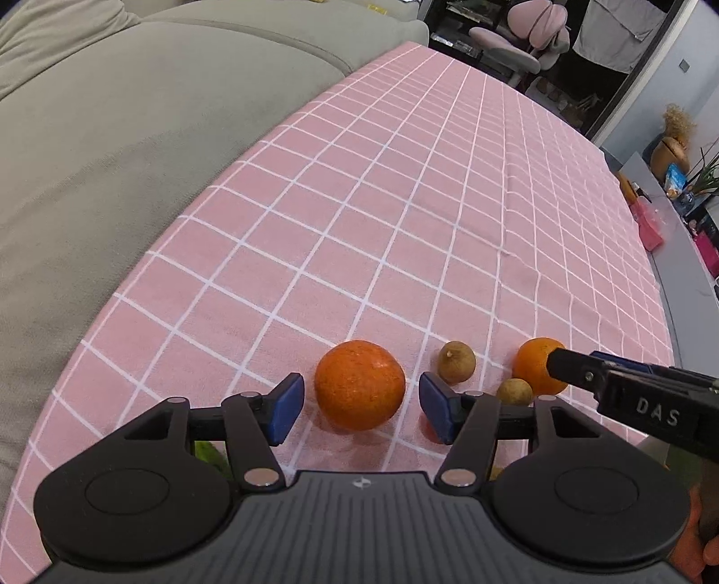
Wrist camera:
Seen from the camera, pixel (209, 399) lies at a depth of 0.160 metres.
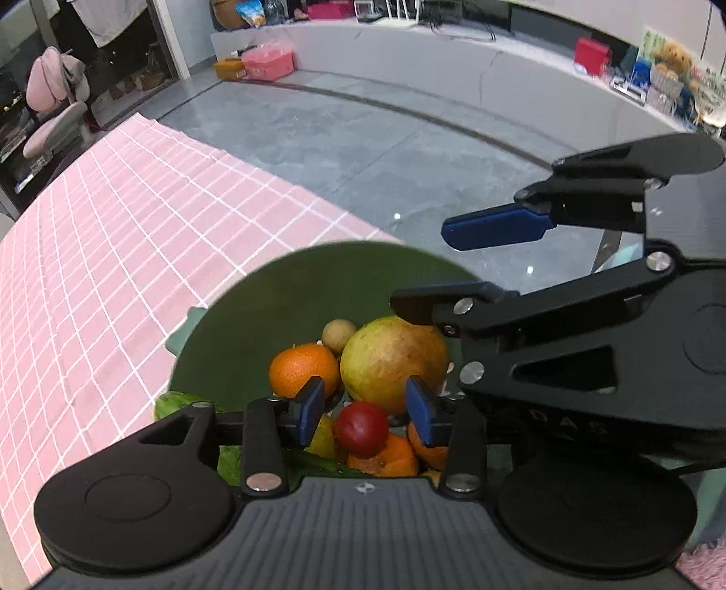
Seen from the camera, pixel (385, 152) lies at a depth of 1.050 metres.
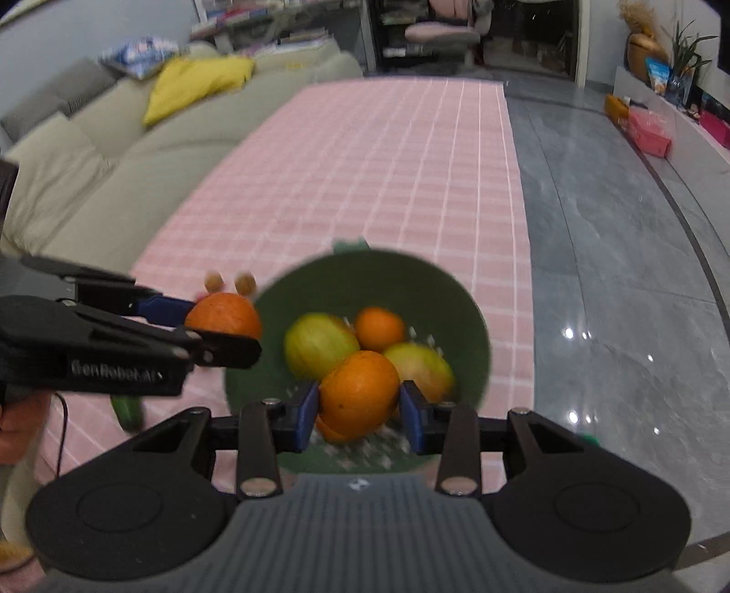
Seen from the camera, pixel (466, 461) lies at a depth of 0.066 metres.
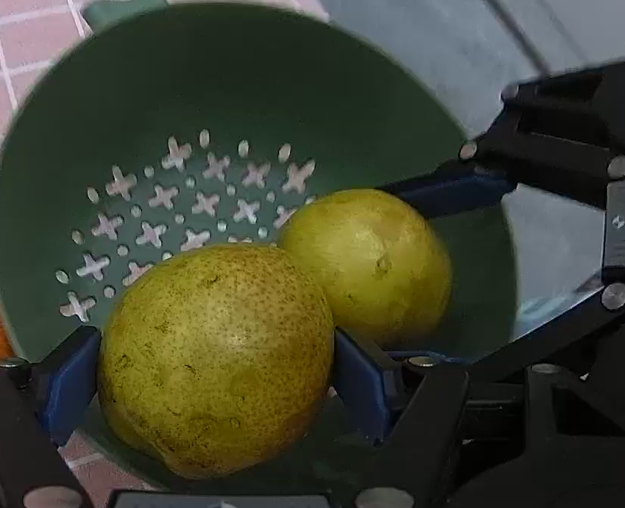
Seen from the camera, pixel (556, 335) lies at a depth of 0.125 metres.
